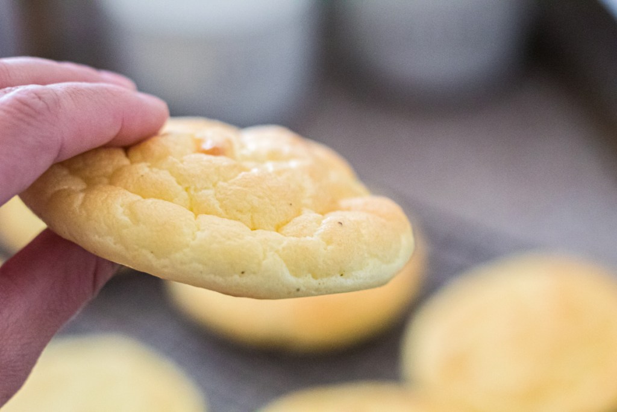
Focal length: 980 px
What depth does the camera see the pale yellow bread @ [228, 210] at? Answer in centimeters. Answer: 22.7 centimeters
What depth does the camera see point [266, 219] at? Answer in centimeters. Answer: 22.8 centimeters
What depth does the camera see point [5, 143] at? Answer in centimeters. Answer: 20.8 centimeters
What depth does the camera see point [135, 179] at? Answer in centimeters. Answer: 23.0 centimeters
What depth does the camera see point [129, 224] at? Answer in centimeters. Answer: 21.8 centimeters
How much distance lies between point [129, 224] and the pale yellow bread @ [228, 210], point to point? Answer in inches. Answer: 0.9 inches
